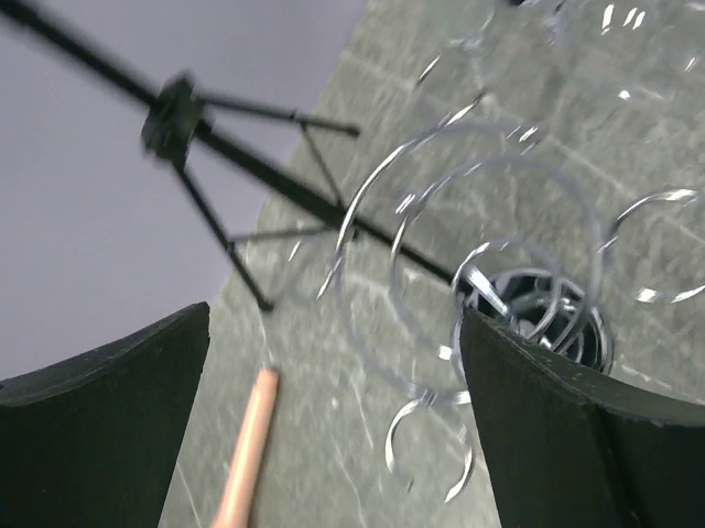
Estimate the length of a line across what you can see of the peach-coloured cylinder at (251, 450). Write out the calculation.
Real span: about 3.2 cm
Opposite edges: (236, 446), (262, 454)
Apparent span = sqrt((262 - 236)^2 + (454 - 446)^2) = 27 px
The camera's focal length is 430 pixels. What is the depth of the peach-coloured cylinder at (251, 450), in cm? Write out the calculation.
Distance = focal length * real span / apparent span = 430 * 3.2 / 27 = 51.0 cm
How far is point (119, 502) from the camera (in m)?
0.093
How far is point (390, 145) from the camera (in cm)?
57.7
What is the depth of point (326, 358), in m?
0.535
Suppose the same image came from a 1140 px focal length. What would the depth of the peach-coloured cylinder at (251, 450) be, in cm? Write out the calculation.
Distance = focal length * real span / apparent span = 1140 * 3.2 / 27 = 135.1 cm
